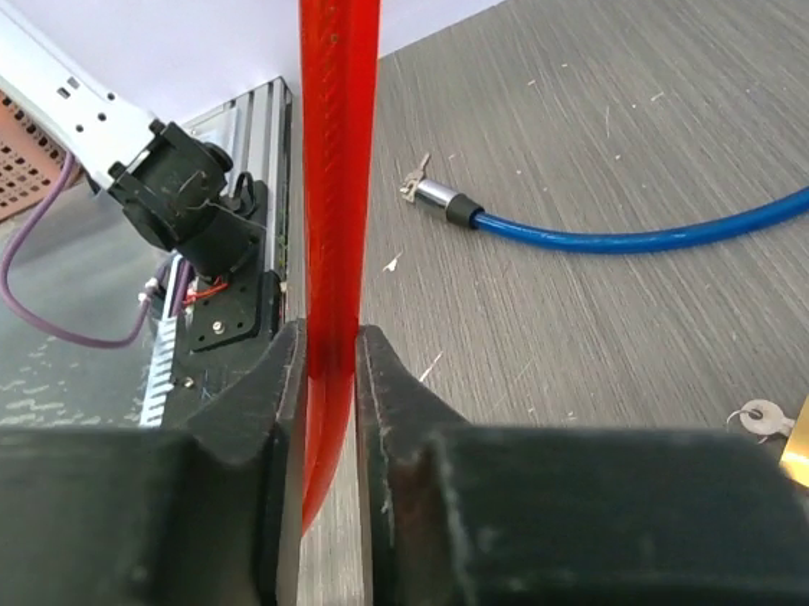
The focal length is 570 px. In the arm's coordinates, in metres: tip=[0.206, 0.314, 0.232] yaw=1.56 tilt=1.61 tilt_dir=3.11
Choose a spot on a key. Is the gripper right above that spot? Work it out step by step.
Key: pixel (762, 418)
Going straight down, the gripper lands at: (503, 557)
Gap right in the image ≈ 0.139 m
Gap up in the image ≈ 0.044 m
Image right, in the arm's axes = (cos(yaw), sin(yaw)) = (cos(1.56), sin(1.56)) = (0.011, 1.000)
Image up, in the arm's axes = (-sin(yaw), cos(yaw)) = (-1.000, 0.011)
Move = gap right × image right + gap up × image up = 0.139 × (0.011, 1.000) + 0.044 × (-1.000, 0.011) = (-0.042, 0.139) m
New position = tip + move = (0.206, 0.314) + (-0.042, 0.139) = (0.164, 0.453) m
Distance to move = √((-0.042)² + 0.139²) = 0.145 m
Lined up (within 0.02 m)? 0.145 ≥ 0.02, so no
